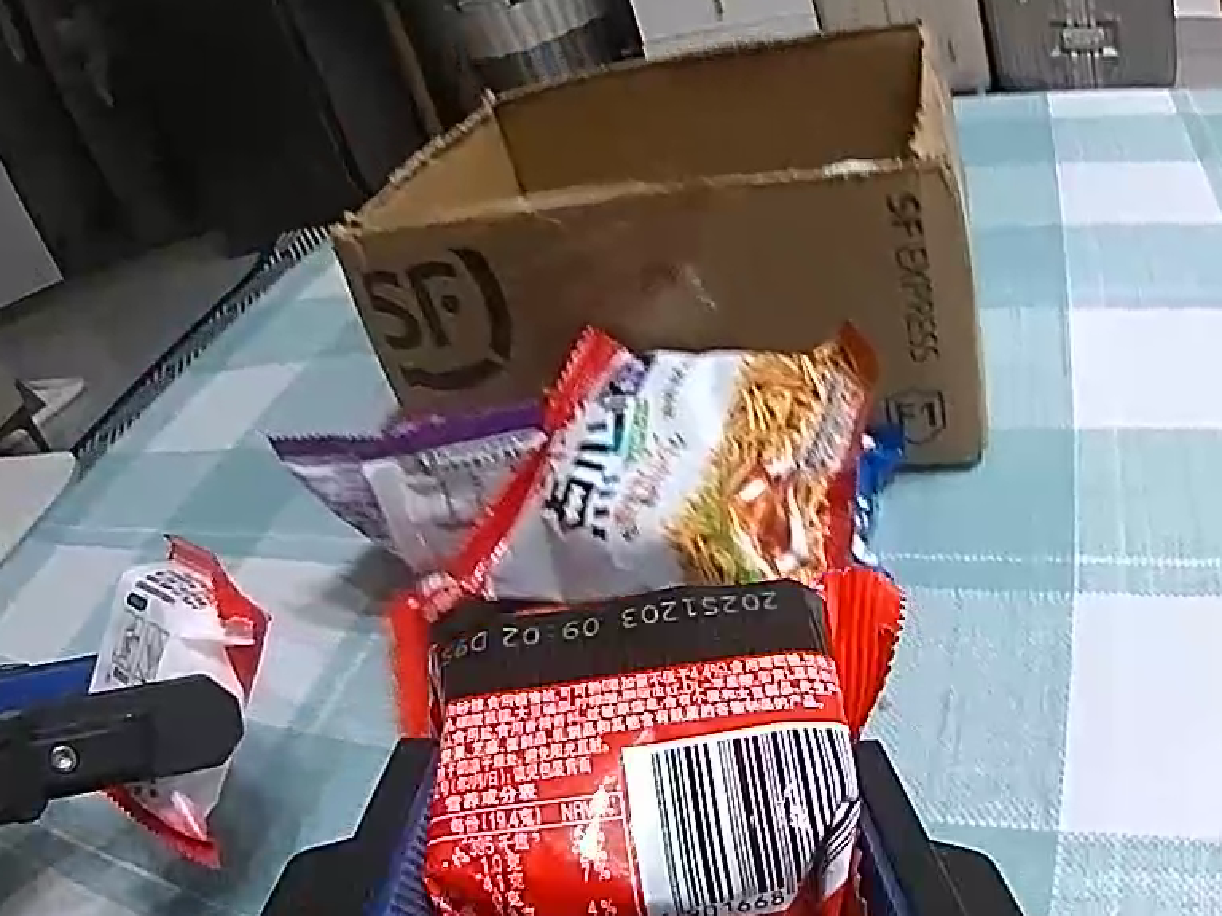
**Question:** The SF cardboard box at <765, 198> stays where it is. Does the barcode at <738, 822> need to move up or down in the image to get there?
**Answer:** Up

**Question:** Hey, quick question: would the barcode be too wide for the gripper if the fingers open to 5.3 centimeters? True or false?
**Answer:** False

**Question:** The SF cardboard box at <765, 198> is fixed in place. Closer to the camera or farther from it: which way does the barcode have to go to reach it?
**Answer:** Farther

